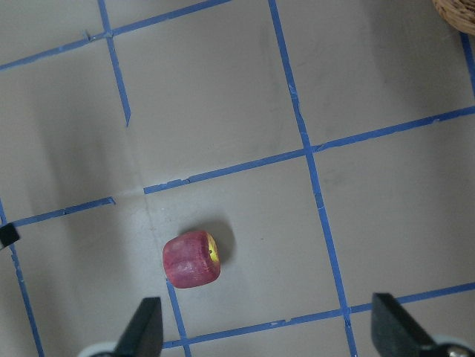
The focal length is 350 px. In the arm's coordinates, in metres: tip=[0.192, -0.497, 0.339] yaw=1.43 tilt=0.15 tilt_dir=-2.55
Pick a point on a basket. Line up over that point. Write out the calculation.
Basket: pixel (457, 13)
Spot straight below the gripper: (272, 218)
Error right in the picture: about 0.219 m
Error up in the picture: about 0.241 m
Picture right, in the arm's axes = (cos(yaw), sin(yaw)) = (cos(1.43), sin(1.43)) = (0.140, 0.990)
Picture up, in the arm's axes = (-sin(yaw), cos(yaw)) = (-0.990, 0.140)
Move = error right * picture right + error up * picture up = 0.219 * (0.140, 0.990) + 0.241 * (-0.990, 0.140) = (-0.208, 0.251) m
Target = tip + move = (0.192, -0.497) + (-0.208, 0.251) = (-0.016, -0.246) m
Length of the move = sqrt((-0.208)^2 + 0.251^2) = 0.326 m
Lined up before moving (within 0.02 m)? 0.326 >= 0.02, so no
